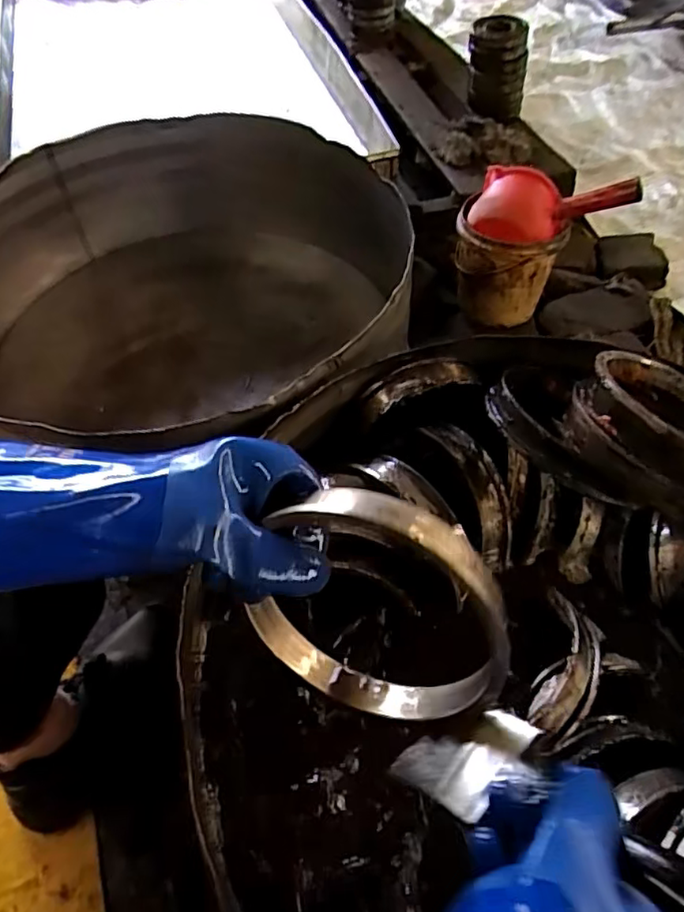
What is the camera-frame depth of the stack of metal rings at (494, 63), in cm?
128.7
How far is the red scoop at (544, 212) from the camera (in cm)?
94.5
